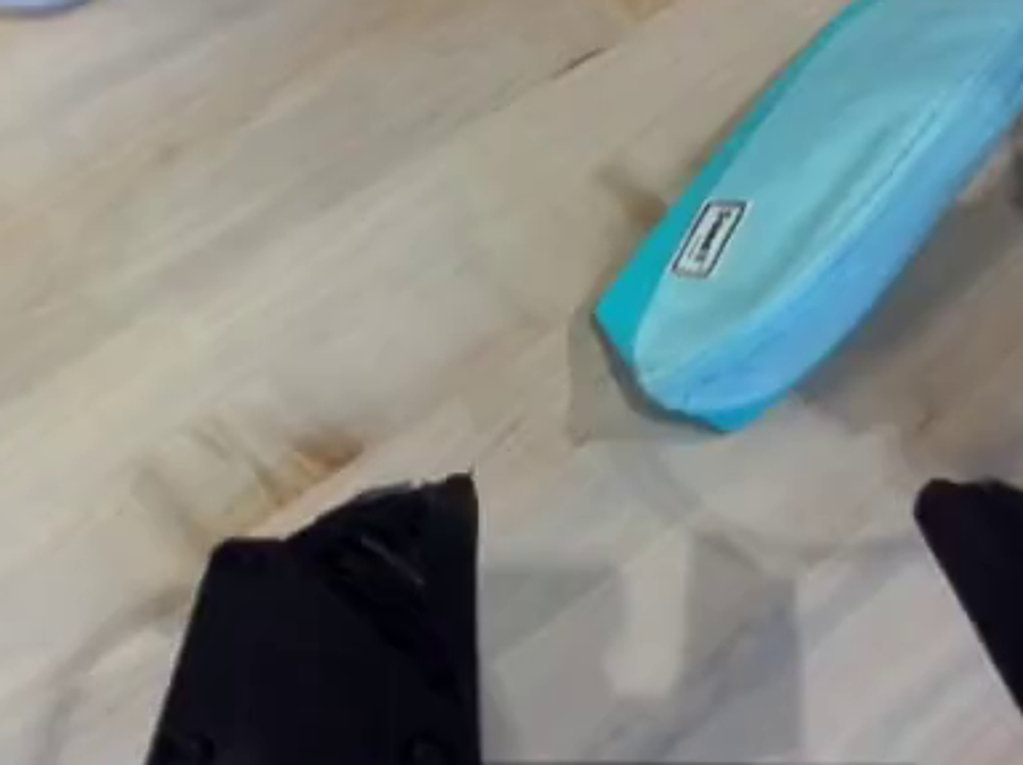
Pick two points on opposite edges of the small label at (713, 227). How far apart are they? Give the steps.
Real size ≈ 3.2 cm
Opposite edges: (686, 278), (729, 199)
Apparent size = √((729 − 686)² + (278 − 199)²) = 90 px
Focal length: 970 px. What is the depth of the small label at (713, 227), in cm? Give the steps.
Depth = focal length × real size ÷ apparent size = 970 × 3.2 ÷ 90 = 34.5 cm
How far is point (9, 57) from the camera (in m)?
0.388
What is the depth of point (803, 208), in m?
0.308
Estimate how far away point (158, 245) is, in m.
0.377
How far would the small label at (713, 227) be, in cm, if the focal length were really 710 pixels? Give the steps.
Depth = focal length × real size ÷ apparent size = 710 × 3.2 ÷ 90 = 25.2 cm
